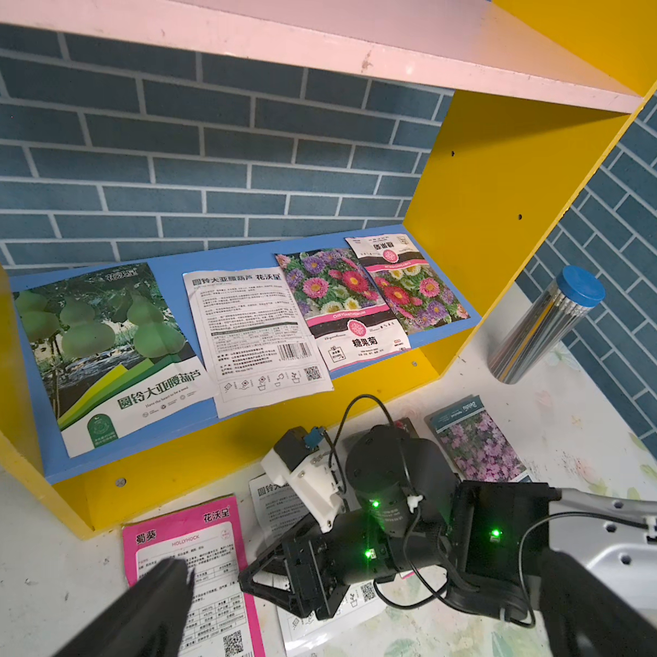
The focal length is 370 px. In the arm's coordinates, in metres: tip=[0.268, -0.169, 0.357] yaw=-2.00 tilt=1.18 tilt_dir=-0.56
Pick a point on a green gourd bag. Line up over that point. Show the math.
Green gourd bag: pixel (103, 342)
Going straight down, the gripper lands at: (271, 633)
Error right in the picture: about -0.175 m
Error up in the picture: about 0.190 m
Picture right, in the arm's axes = (cos(yaw), sin(yaw)) = (cos(-2.00), sin(-2.00)) = (-0.416, -0.909)
Picture up, in the arm's axes = (-sin(yaw), cos(yaw)) = (0.909, -0.416)
Move = error right * picture right + error up * picture up = -0.175 * (-0.416, -0.909) + 0.190 * (0.909, -0.416) = (0.246, 0.080) m
Target = tip + move = (0.268, -0.169) + (0.246, 0.080) = (0.514, -0.089) m
Distance to move = sqrt(0.246^2 + 0.080^2) = 0.259 m
Lined up before the move (within 0.02 m)? 0.259 >= 0.02, so no
